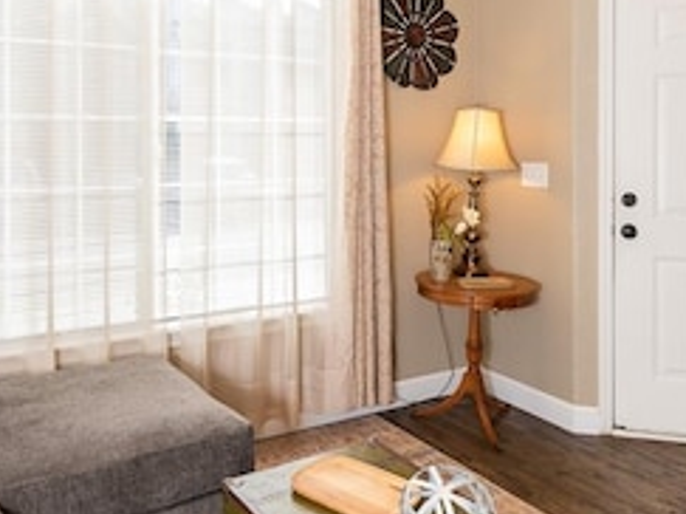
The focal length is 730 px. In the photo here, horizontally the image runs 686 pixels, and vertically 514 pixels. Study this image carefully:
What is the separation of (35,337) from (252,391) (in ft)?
3.04

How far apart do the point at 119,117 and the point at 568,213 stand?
6.60 feet

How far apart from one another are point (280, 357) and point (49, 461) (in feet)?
4.47

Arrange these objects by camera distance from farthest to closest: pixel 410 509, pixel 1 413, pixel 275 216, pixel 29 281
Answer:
pixel 275 216 > pixel 29 281 > pixel 1 413 > pixel 410 509

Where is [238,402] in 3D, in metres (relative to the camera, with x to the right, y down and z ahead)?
(-0.44, 0.57, 3.16)

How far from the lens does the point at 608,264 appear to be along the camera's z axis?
332cm

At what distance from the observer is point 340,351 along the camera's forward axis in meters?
3.33

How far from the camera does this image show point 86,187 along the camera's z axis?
2.64m

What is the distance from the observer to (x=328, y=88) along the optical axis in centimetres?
312

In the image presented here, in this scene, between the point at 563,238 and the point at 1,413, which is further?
the point at 563,238

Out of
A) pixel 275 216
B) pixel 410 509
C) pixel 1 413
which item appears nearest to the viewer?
pixel 410 509

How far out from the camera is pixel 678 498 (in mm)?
2888

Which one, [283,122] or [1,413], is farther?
[283,122]

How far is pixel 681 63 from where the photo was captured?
3.06 m

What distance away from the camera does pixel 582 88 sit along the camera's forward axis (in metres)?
3.19

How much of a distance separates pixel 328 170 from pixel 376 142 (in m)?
0.26

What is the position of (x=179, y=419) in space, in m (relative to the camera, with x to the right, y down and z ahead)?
(-0.48, 0.44, 2.20)

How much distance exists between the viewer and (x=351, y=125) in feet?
10.4

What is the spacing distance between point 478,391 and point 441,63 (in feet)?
5.05

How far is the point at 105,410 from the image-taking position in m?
2.23

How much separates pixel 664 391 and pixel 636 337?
25 centimetres

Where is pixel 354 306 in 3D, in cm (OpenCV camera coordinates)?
(4, 19, 333)
